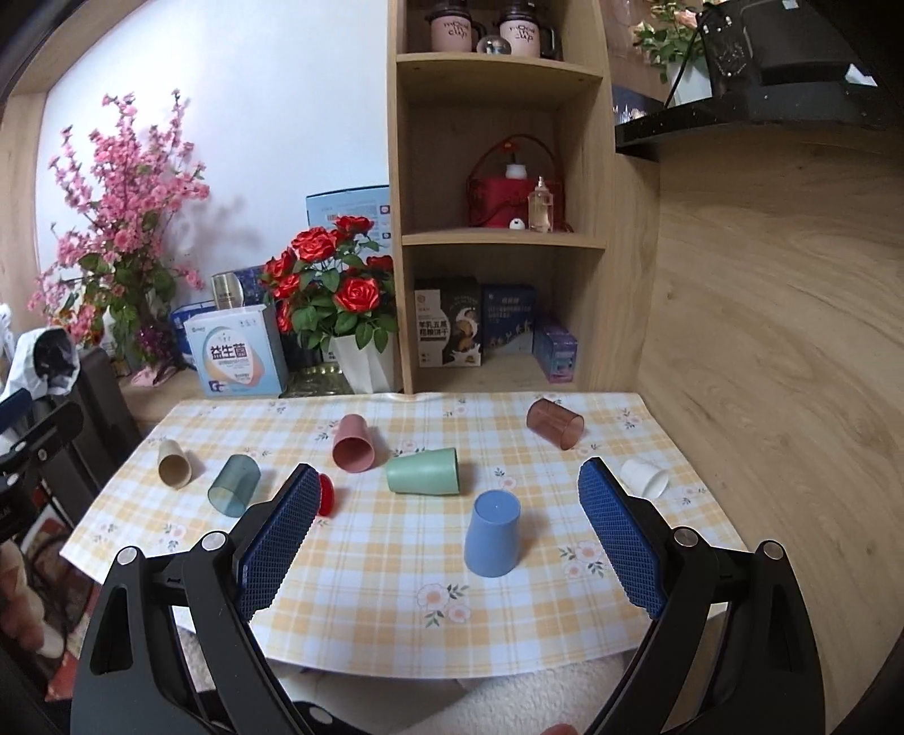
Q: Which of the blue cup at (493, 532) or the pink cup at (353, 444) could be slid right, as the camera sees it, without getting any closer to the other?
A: the blue cup
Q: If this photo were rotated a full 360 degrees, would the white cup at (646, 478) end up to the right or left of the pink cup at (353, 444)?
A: right
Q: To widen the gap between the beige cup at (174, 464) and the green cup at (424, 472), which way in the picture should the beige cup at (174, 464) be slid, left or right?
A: left
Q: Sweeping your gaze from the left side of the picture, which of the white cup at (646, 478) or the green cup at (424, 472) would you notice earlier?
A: the green cup
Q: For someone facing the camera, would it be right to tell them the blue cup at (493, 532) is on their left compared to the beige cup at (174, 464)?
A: yes
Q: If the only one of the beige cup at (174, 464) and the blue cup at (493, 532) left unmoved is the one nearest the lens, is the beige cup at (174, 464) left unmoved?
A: no
